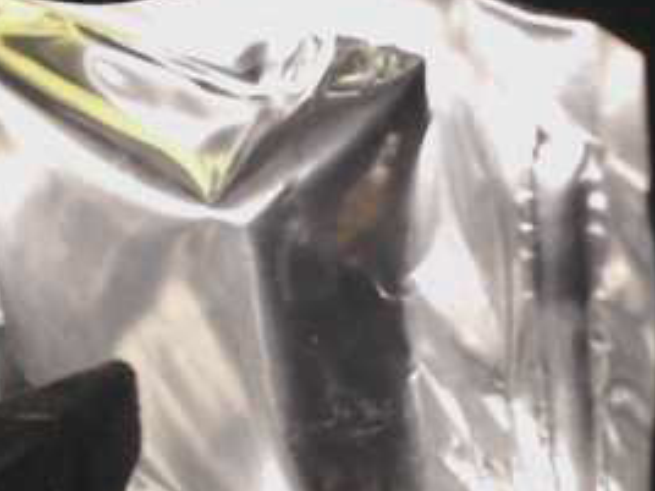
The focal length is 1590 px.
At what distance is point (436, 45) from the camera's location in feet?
0.492

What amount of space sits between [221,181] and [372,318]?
2.6 centimetres

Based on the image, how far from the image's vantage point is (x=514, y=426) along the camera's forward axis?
15.8cm

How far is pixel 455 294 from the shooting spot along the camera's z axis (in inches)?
6.35

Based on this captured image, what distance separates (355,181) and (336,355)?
0.023 metres

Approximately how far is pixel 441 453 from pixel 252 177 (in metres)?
0.038

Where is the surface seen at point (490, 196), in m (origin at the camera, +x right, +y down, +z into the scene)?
(0.015, -0.005, 0.149)

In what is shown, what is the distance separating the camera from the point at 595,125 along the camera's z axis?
13.1 centimetres

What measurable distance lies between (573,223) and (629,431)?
20 mm

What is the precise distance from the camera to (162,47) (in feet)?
0.644

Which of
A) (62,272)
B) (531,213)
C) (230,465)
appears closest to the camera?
(531,213)

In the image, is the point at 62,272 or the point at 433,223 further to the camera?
the point at 62,272

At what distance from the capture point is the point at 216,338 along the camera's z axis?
0.656 feet

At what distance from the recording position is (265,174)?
0.180 meters

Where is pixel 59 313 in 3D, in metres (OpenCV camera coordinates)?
(-0.041, 0.010, 0.242)

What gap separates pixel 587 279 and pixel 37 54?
109 mm

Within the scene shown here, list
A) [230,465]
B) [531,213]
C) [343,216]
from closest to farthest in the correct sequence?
[531,213], [343,216], [230,465]

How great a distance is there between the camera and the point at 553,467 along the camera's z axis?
0.502 ft

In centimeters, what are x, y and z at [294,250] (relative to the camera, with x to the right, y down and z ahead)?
(-0.4, 0.1, 18.0)

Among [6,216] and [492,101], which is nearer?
[492,101]

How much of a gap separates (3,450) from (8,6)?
113 mm

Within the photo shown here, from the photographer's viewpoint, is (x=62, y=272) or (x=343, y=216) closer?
(x=343, y=216)

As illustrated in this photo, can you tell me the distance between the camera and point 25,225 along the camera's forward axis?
242 mm
